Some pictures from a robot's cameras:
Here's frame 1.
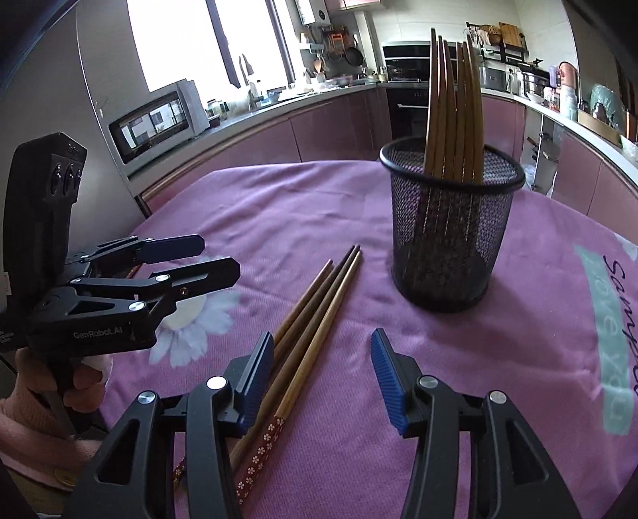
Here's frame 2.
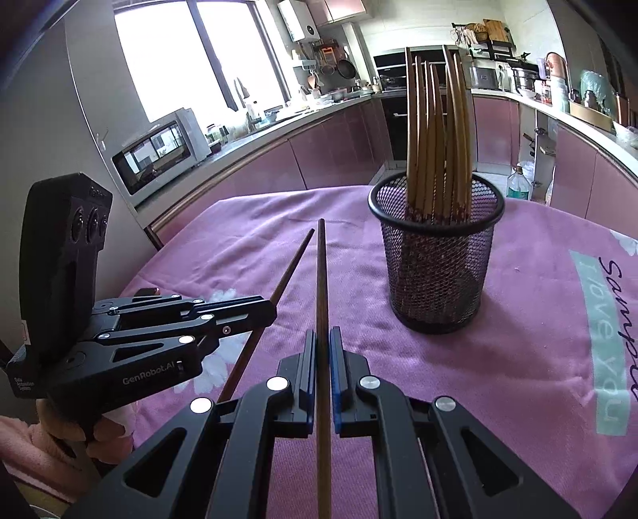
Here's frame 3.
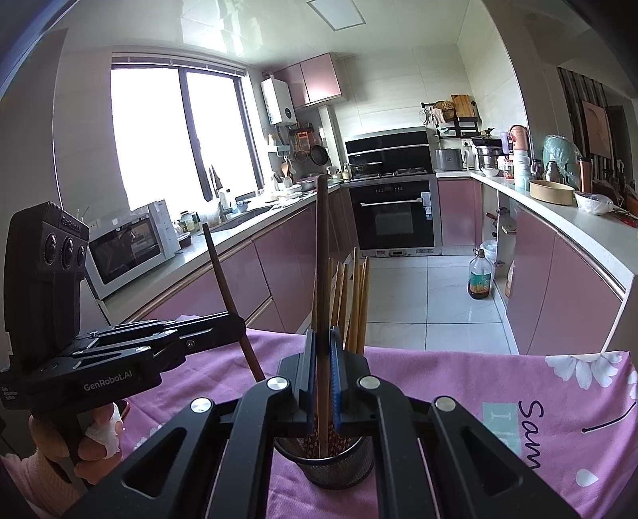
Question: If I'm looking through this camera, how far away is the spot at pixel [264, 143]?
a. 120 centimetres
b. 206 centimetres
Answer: b

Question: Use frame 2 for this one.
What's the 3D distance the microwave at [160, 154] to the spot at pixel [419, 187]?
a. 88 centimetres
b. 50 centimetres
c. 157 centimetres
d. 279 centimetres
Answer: a

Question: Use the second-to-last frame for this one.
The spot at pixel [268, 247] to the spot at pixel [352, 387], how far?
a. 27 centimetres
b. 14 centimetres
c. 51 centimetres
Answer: a

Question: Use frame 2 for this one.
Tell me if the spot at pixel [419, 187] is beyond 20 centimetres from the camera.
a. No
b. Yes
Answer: a

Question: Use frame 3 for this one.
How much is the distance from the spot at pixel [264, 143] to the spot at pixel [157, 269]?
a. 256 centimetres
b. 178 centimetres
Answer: b

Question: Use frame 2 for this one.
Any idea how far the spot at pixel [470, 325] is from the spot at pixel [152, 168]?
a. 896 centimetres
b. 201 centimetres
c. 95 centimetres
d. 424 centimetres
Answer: c

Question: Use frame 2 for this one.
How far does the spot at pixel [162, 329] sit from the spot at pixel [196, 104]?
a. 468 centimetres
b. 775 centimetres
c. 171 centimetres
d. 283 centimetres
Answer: c

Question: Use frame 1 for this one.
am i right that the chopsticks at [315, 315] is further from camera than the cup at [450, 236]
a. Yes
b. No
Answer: a

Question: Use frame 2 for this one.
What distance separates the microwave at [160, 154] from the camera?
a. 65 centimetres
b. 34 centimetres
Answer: a

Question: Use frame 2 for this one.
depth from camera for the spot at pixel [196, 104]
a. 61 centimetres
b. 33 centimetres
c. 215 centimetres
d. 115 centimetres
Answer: d

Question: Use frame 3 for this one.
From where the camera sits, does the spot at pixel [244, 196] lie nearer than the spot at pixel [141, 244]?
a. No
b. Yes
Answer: a

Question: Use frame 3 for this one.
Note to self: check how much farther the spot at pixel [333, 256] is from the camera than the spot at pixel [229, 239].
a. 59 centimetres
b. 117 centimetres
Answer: b

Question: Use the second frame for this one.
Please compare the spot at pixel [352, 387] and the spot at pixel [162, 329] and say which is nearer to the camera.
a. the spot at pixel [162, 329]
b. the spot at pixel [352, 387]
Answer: b

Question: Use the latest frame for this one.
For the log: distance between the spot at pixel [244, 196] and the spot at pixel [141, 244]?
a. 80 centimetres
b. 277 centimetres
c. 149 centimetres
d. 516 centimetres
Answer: c

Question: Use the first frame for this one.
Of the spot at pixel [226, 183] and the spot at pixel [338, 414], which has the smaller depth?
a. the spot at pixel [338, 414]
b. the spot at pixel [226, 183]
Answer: a

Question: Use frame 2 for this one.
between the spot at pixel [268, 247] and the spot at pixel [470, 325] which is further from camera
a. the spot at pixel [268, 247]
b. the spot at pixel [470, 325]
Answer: a

